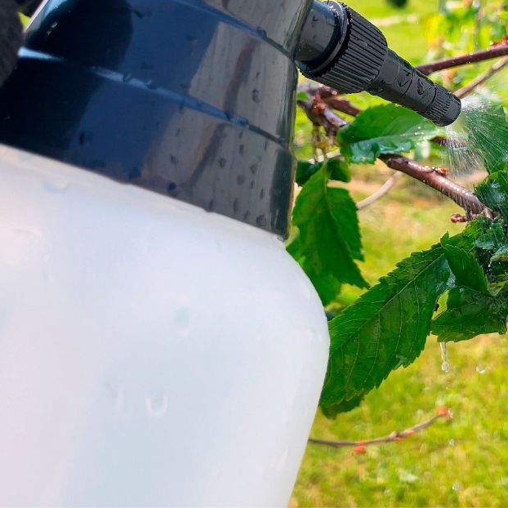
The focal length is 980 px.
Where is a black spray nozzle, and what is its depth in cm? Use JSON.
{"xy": [366, 63], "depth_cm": 34.8}
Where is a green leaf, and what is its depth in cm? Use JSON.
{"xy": [385, 327], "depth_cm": 39.7}
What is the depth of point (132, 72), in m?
0.279
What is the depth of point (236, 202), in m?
0.291
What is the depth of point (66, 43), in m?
0.282
